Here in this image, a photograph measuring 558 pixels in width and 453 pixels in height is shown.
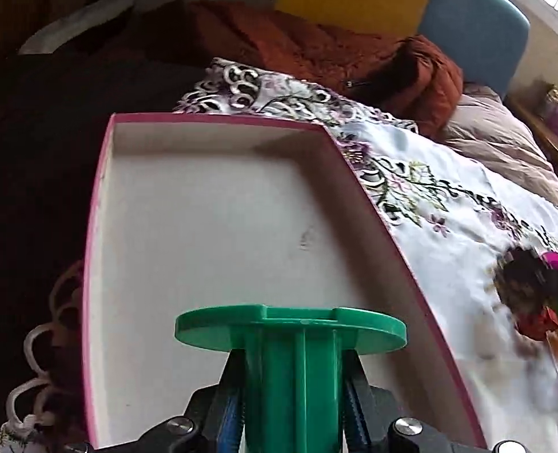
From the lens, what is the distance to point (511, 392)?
0.209m

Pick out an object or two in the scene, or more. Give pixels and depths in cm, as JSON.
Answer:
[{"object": "floral cloth", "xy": [461, 233], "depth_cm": 33.2}, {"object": "pink-rimmed white tray", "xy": [209, 221], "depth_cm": 23.9}]

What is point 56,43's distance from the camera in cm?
50.3

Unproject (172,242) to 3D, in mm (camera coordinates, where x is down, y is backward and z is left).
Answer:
(9, -218, 68)

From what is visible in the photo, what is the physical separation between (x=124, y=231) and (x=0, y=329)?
4.06 inches

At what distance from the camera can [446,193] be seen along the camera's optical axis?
373 mm

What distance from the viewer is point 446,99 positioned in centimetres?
65.2

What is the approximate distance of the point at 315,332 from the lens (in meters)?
0.091

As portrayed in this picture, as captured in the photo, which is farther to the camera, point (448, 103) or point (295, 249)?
point (448, 103)

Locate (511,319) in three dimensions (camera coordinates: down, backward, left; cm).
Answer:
(8.1, -26.9, -21.8)

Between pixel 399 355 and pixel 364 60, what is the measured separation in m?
0.633

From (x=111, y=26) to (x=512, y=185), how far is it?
3.125ft

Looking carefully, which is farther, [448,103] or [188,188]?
[448,103]

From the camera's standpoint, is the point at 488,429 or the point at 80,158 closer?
the point at 488,429

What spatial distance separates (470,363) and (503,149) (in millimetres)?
588

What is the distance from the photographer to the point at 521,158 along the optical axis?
0.620 meters

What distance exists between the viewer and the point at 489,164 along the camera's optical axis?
0.601 meters

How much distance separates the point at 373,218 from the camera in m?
0.250
